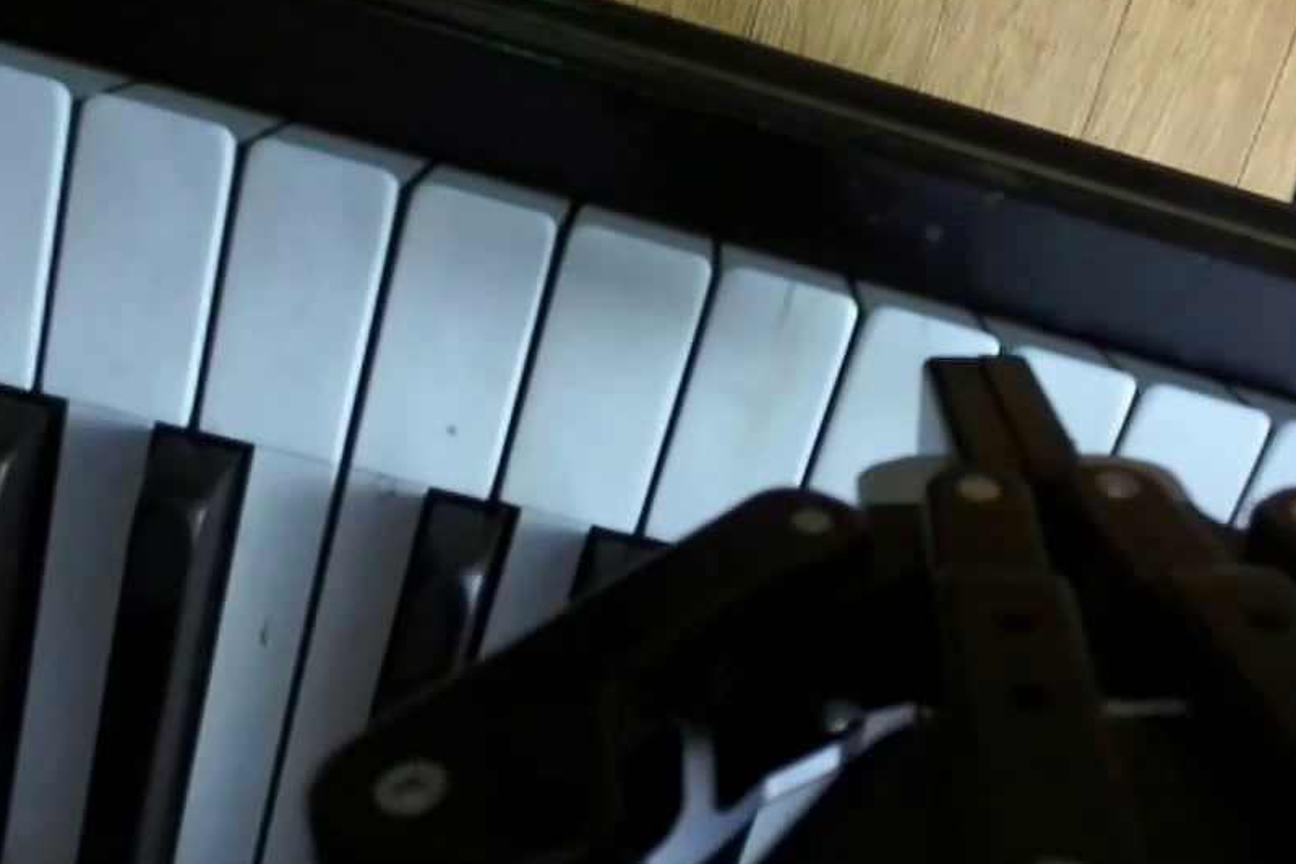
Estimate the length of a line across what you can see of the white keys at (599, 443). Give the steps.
Real size ~ 2.2 cm
Endpoints: (520, 422), (656, 459)
Size in the image = sqrt((656 - 520)**2 + (459 - 422)**2) = 141 px
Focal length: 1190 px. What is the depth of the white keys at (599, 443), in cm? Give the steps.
Distance = focal length * real size / size in the image = 1190 * 2.2 / 141 = 18.6 cm
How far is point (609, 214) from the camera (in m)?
0.191
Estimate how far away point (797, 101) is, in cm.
19.9
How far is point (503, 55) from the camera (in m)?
0.187
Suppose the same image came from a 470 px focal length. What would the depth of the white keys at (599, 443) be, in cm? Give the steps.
Distance = focal length * real size / size in the image = 470 * 2.2 / 141 = 7.3 cm
